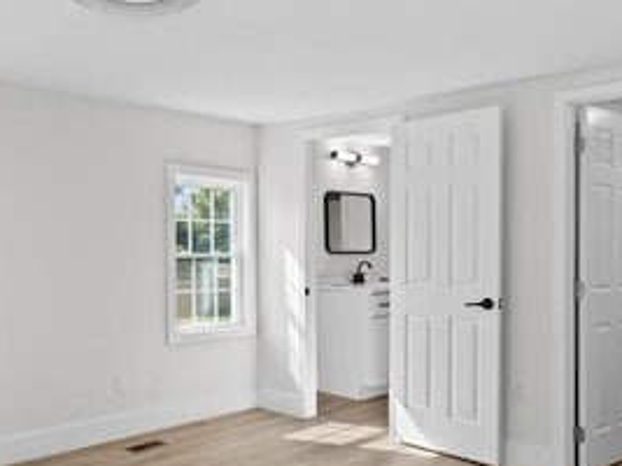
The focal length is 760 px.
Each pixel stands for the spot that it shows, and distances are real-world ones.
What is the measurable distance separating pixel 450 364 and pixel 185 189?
7.71 ft

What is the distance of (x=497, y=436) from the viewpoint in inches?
196

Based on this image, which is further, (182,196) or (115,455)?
(182,196)

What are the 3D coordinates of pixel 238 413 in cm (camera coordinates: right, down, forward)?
(-60, 147, 613)

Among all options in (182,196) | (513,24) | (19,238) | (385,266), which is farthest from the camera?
(385,266)

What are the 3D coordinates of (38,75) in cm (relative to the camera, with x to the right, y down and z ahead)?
(-163, -95, 439)

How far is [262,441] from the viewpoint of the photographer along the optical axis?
17.4ft

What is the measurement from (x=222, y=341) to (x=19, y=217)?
2.11 metres

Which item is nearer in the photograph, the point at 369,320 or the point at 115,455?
the point at 115,455

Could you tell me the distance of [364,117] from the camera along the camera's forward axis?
19.1ft

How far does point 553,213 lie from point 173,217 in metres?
2.56

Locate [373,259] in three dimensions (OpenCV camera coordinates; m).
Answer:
(0.60, 0.28, 8.10)

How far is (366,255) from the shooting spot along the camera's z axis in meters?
7.99

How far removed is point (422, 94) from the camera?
5353 mm

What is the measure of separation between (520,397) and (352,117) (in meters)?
2.29

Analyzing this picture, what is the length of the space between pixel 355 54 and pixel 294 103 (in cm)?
135

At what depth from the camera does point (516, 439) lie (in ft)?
16.4

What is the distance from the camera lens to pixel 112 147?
5244mm

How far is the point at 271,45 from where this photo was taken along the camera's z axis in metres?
3.97

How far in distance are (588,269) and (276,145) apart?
2545 mm

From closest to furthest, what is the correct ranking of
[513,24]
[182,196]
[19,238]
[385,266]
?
[513,24] < [19,238] < [182,196] < [385,266]

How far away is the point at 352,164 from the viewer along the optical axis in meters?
7.84

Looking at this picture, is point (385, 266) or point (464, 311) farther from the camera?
point (385, 266)
